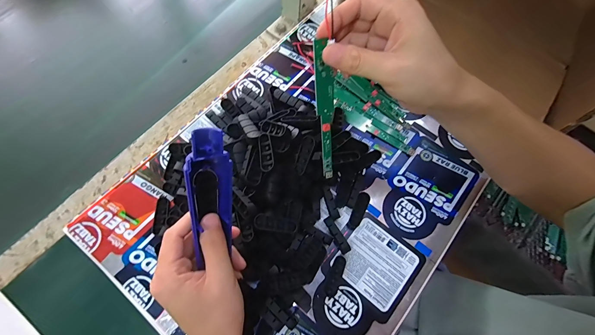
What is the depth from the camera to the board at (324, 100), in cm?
27.6
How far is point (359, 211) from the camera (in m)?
0.353
